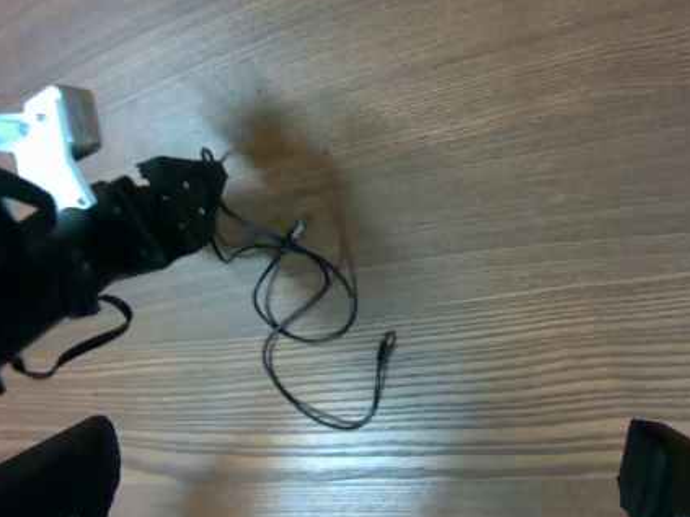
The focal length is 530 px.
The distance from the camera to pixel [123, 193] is 337 mm.
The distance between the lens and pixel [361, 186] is 411 mm.
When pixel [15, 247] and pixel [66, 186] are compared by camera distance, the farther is pixel [66, 186].
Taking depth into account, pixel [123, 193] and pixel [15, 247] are 68 mm apart.
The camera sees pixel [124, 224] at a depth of 345 mm.
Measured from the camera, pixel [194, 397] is 519 mm away.
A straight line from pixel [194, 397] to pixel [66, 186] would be 250 mm long.
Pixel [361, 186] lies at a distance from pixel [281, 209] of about 74 mm.
